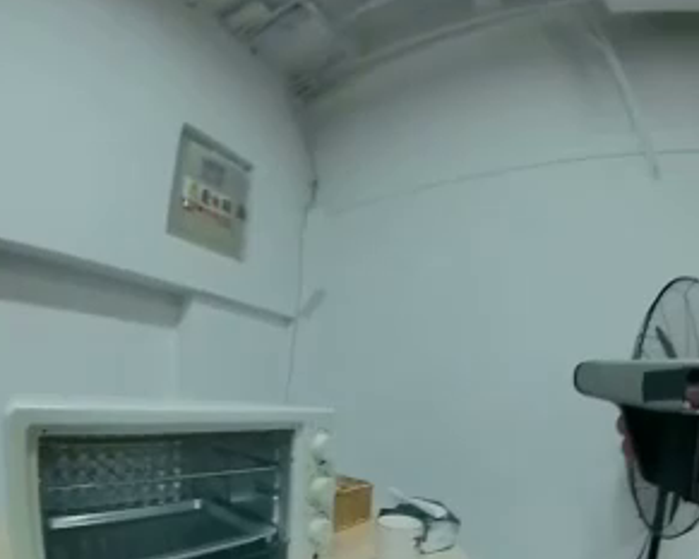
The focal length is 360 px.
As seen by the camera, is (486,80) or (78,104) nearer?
(78,104)

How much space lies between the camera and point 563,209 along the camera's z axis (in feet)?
5.238

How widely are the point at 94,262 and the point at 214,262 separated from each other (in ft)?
1.855

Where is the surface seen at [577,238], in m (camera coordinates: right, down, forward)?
(0.978, -0.216, 1.532)

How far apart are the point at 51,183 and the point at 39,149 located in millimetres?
132

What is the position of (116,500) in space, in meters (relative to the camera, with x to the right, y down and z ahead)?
(-0.364, 0.330, 0.419)

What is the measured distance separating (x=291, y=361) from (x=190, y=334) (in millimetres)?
699

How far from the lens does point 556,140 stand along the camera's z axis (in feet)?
5.587

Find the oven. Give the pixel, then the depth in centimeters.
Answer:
[164,512], 46.0 centimeters

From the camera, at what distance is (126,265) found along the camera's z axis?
1.238 meters

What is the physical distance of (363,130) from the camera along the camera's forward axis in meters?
2.287

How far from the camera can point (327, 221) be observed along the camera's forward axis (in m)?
2.208

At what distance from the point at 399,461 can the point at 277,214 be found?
4.852 feet

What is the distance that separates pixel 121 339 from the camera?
129.9cm

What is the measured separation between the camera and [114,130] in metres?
1.291

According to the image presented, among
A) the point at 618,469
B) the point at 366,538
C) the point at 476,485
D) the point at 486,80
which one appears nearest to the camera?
the point at 366,538

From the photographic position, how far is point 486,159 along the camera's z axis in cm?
184.6

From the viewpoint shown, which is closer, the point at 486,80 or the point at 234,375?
the point at 234,375
